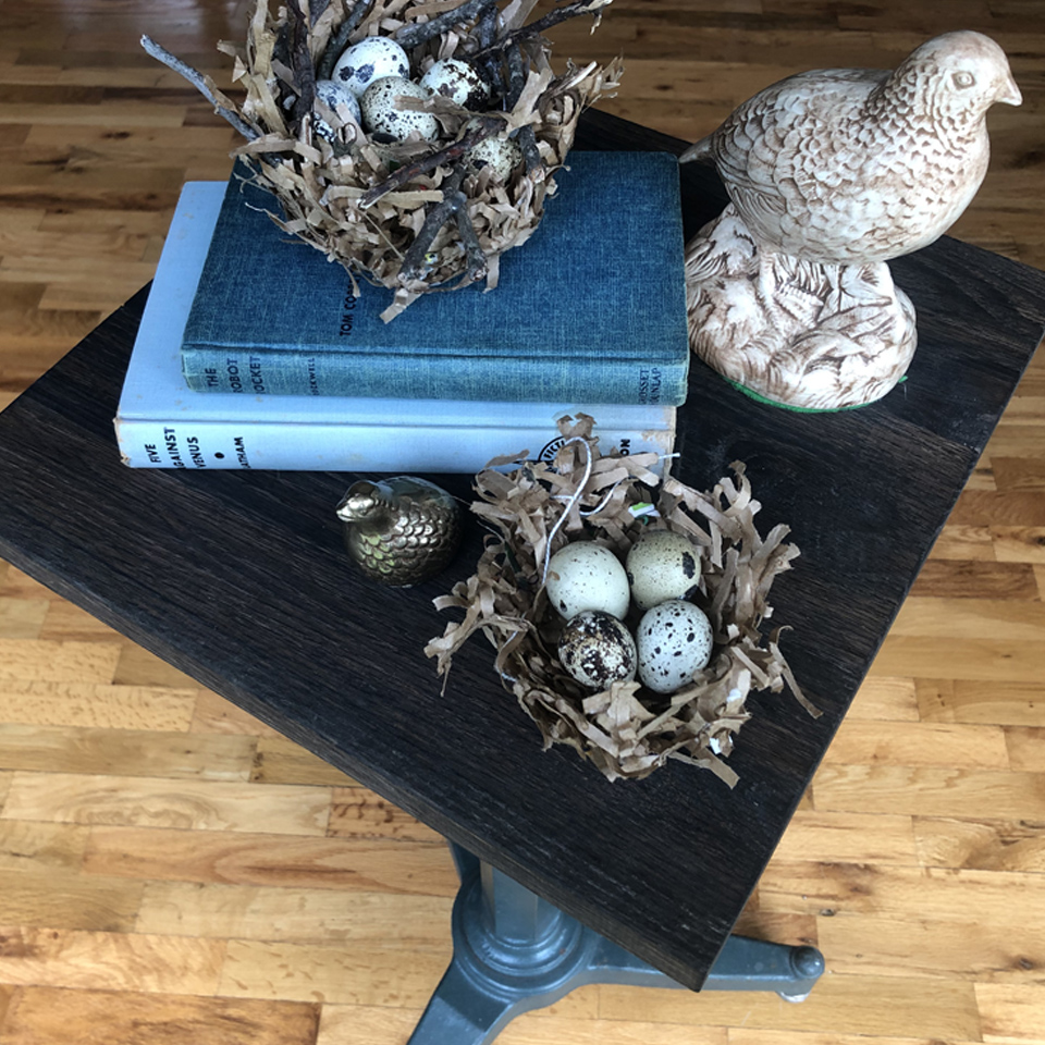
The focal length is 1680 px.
the small brass bird figurine seen at (400, 529) width, estimated	3.9 cm
camera depth of the ceramic quail figurine seen at (837, 218)	59.8 cm
the speckled quail egg seen at (672, 644) width, estimated	2.6 cm
